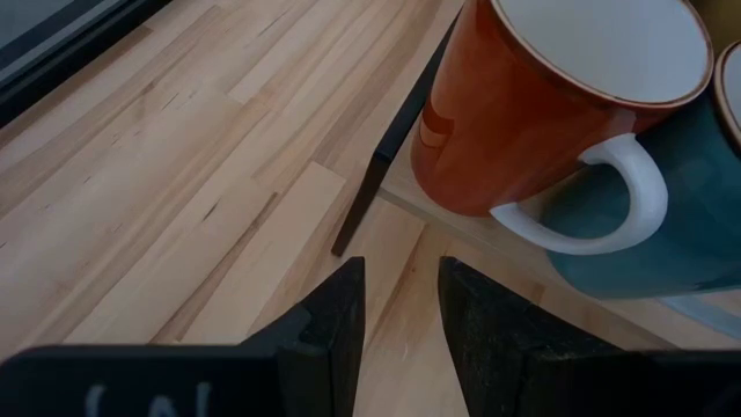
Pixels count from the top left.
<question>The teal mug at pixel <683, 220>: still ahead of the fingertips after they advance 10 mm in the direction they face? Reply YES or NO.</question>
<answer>YES.</answer>
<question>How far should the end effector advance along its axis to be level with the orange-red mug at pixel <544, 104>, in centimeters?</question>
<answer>Approximately 3.4 cm.</answer>
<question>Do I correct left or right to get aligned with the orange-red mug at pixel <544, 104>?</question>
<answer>Right.</answer>
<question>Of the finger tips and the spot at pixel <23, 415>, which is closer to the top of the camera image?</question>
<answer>The finger tips.</answer>
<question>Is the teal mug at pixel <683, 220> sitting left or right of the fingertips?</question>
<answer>Right.</answer>
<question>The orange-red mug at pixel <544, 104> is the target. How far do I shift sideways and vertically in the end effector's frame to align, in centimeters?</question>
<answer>4.8 cm to the right, 4.6 cm up.</answer>
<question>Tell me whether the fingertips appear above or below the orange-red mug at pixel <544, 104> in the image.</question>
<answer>Below.</answer>
